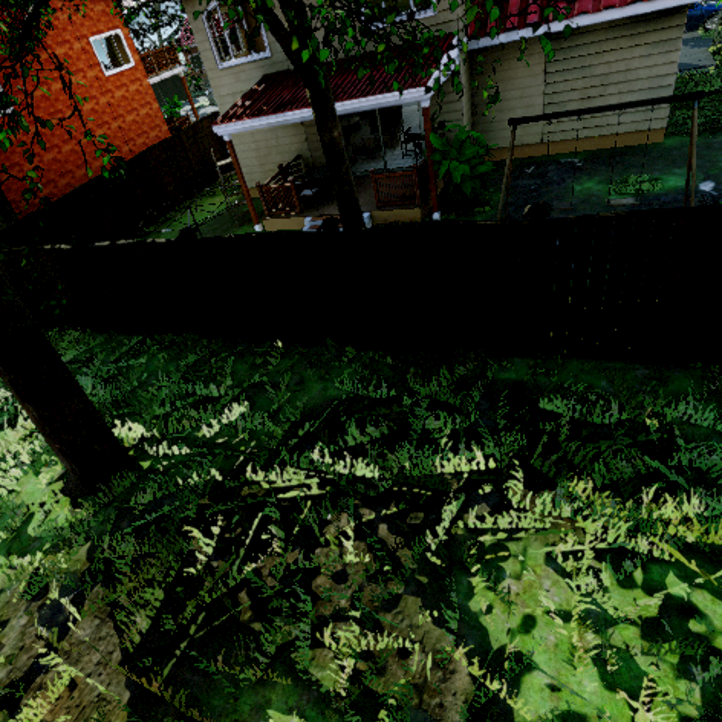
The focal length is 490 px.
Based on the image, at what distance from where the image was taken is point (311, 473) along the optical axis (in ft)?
23.5

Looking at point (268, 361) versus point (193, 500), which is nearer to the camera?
point (193, 500)

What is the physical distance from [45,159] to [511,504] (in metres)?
21.8

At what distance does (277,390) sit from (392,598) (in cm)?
440

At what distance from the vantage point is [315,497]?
6823 millimetres

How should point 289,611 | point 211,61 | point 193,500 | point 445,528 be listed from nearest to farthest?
point 289,611
point 445,528
point 193,500
point 211,61

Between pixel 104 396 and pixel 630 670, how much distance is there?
9807mm

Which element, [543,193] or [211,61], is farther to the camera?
[211,61]

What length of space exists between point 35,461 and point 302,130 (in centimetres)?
1270

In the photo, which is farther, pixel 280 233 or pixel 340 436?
pixel 280 233

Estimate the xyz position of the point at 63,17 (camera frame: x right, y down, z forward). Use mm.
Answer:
(-11957, -13617, 19878)

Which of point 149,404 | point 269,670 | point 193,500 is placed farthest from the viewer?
point 149,404

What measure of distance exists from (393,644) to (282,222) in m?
12.7

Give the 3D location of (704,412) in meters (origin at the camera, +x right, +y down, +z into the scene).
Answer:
(4.50, 0.72, 6.77)

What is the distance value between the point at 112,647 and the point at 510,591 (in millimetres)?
4768

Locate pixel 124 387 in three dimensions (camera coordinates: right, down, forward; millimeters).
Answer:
(-5027, 597, 10016)

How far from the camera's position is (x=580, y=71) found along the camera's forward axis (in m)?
14.0

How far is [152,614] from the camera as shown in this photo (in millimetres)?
5770

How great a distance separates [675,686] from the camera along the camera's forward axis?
442 cm

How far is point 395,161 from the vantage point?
16923mm

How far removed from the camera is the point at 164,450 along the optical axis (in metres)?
8.30

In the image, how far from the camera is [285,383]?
357 inches

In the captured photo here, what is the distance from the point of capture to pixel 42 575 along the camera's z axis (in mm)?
6455
